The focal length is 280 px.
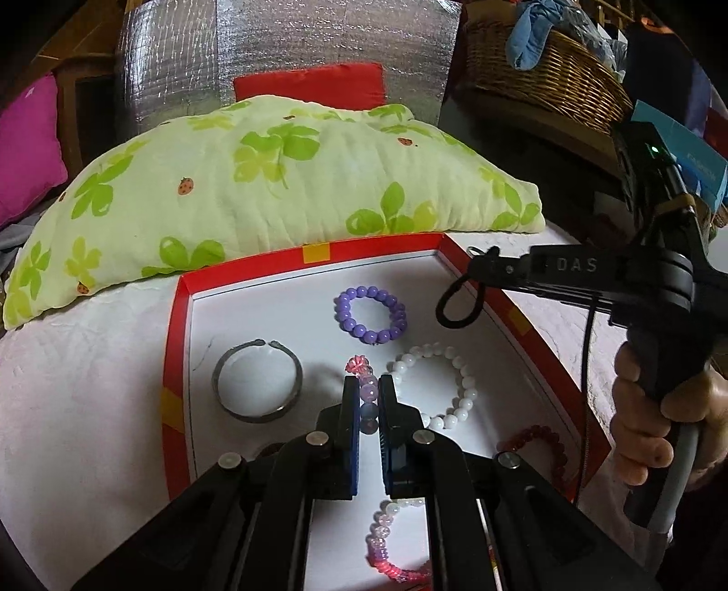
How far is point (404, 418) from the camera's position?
9.1cm

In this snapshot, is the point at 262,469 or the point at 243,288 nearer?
the point at 262,469

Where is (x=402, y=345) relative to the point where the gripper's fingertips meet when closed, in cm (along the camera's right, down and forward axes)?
(2.9, -1.0, 7.6)

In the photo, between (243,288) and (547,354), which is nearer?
(547,354)

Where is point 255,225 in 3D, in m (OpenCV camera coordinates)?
(-0.106, -0.085, 0.250)

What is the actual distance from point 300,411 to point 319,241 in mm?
179

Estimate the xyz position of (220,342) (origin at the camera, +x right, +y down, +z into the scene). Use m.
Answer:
(-0.107, 0.022, 0.190)

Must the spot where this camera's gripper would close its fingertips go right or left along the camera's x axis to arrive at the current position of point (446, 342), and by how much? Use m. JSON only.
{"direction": "right", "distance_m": 0.065}

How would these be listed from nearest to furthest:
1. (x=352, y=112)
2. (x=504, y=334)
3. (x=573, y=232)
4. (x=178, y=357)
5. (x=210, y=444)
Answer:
1. (x=210, y=444)
2. (x=178, y=357)
3. (x=504, y=334)
4. (x=352, y=112)
5. (x=573, y=232)

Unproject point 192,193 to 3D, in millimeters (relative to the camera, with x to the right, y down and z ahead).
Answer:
(-169, -118, 220)

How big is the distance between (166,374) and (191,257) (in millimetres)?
141

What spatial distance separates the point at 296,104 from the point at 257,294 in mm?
404

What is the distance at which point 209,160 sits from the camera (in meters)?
0.228

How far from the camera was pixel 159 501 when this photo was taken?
0.106m

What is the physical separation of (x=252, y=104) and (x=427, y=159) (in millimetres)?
313

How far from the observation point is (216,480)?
57 mm

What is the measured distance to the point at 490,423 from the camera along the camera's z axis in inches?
6.58

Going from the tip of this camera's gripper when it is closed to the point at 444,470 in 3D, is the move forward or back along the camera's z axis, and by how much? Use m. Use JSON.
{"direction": "back", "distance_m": 0.067}

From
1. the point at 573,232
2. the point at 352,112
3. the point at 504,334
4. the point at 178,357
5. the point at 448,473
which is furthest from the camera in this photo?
the point at 573,232

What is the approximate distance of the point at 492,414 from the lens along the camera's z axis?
0.172 metres

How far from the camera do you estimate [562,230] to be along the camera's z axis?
476mm

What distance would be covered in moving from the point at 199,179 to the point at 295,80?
0.555 meters

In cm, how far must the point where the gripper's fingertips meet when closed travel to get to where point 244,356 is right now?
10.0

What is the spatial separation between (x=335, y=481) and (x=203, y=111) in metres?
0.894

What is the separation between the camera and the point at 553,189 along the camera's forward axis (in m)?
0.693

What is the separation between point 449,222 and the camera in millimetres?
336
